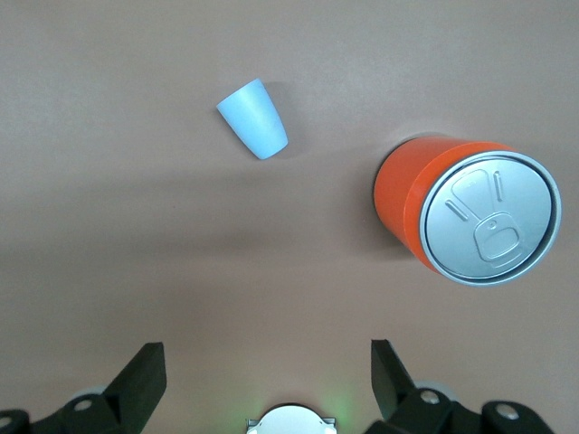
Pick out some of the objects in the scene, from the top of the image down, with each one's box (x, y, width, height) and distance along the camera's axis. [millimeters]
- light blue cup: [217, 79, 71, 80], 500 mm
- orange can: [374, 136, 188, 150], 403 mm

